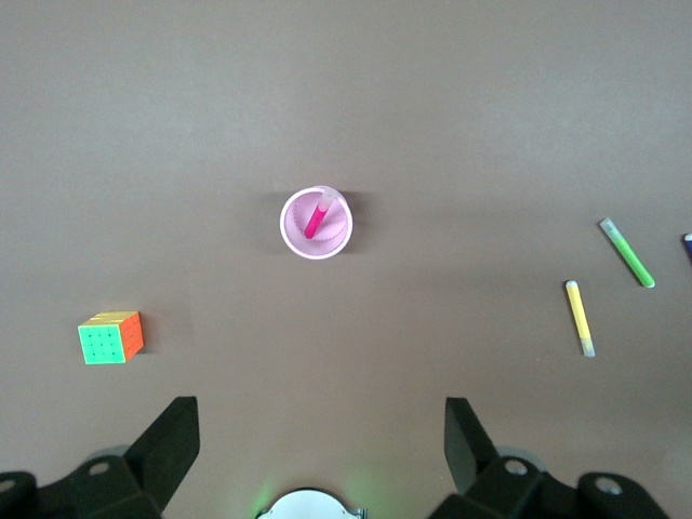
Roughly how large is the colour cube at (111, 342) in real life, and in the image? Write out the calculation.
Real span ≈ 8.1 cm
Edge pixels: (107, 311), (114, 363)
Span in pixels = √((114 - 107)² + (363 - 311)²) = 52 px
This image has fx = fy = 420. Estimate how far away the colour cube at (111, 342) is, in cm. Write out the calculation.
Depth = focal length × real span / span in pixels = 420 × 8.1 / 52 = 65.4 cm
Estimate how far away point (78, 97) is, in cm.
57.6
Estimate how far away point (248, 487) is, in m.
0.729
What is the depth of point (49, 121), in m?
0.583
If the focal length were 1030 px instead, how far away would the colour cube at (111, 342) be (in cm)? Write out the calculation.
Depth = focal length × real span / span in pixels = 1030 × 8.1 / 52 = 160.4 cm
